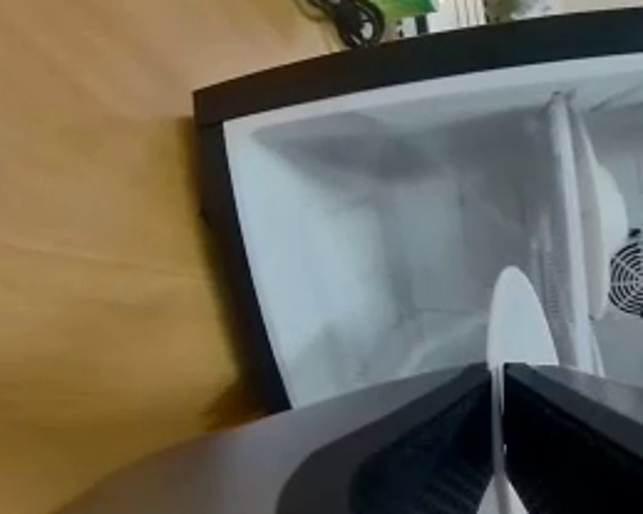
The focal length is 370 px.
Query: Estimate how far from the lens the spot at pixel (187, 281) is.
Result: 23.6 centimeters.
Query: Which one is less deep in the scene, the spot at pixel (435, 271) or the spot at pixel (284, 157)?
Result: The spot at pixel (284, 157).
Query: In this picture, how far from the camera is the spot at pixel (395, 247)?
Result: 37.5 centimeters.
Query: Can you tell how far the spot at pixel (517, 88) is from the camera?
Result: 13.7 centimeters.
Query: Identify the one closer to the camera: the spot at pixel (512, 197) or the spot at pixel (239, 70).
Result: The spot at pixel (239, 70).
